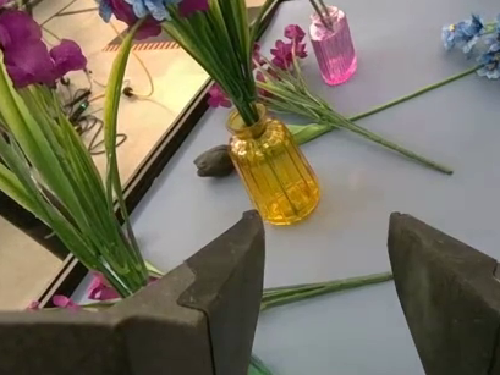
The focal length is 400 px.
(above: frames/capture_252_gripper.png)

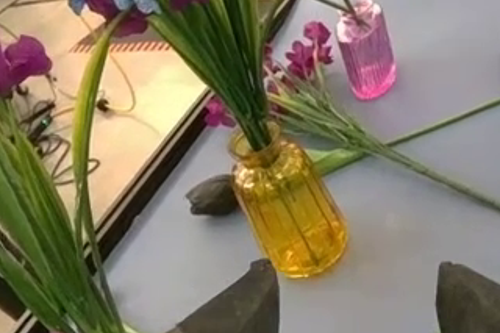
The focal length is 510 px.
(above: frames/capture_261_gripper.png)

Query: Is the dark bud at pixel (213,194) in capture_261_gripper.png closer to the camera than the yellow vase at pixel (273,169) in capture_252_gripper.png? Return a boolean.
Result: False
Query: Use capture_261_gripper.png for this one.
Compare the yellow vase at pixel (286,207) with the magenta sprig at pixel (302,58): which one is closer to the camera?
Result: The yellow vase.
